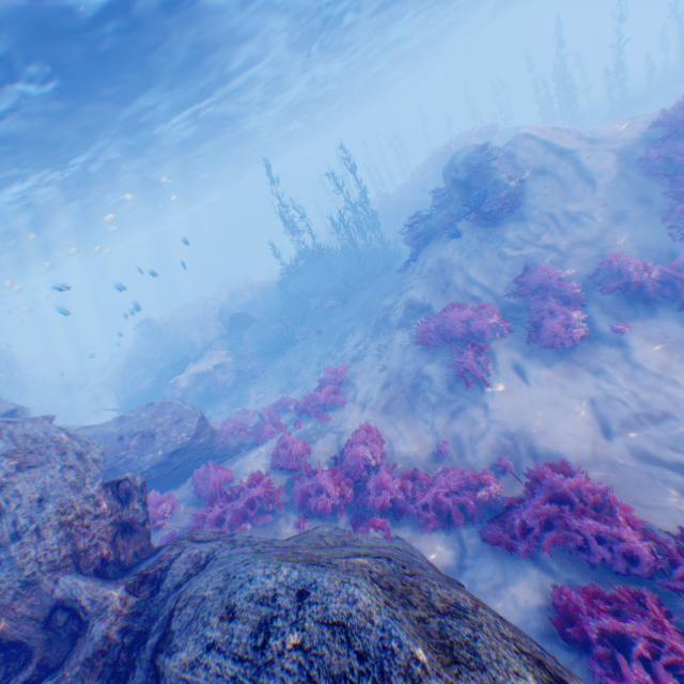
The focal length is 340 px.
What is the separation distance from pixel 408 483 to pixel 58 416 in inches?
1146

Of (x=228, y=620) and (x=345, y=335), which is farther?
(x=345, y=335)

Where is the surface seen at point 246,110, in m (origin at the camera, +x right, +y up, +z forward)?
(-6.69, 16.17, 23.91)

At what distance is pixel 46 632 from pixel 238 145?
3643 centimetres

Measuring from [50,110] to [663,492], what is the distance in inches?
806

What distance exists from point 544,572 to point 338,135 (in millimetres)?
75857

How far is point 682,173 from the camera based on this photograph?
927 centimetres

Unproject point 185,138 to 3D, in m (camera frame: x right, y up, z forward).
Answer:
(-10.41, 13.53, 22.73)

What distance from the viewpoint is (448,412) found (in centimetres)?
909

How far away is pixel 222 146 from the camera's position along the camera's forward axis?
2978cm

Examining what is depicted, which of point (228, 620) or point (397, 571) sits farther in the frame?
point (397, 571)

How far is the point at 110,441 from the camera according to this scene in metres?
10.3

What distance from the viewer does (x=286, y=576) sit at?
296 centimetres

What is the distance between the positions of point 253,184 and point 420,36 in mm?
48324

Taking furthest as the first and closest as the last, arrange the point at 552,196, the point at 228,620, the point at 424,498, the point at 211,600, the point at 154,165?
1. the point at 154,165
2. the point at 552,196
3. the point at 424,498
4. the point at 211,600
5. the point at 228,620

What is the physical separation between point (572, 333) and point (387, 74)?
40.7 m

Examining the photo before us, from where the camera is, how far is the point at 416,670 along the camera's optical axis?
225 centimetres

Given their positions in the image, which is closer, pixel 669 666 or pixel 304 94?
pixel 669 666

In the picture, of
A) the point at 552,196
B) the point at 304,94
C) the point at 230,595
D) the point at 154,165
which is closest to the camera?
the point at 230,595

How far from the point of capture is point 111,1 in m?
9.33

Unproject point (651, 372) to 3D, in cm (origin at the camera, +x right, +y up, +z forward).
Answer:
(695, -68, 768)

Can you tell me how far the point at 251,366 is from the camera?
19953 mm

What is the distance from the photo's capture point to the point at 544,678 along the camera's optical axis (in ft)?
8.16
